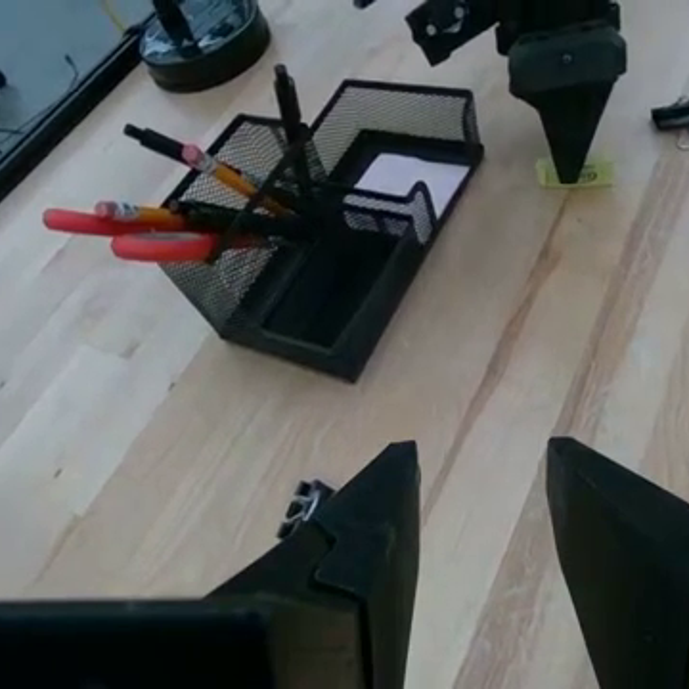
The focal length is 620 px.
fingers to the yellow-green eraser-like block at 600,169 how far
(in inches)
Approx. 14.1 in
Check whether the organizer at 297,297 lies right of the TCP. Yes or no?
No
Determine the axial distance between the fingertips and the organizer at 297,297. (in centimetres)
Approx. 29.5 cm
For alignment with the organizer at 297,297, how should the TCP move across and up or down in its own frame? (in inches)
Left 3.6 in, down 2.0 in
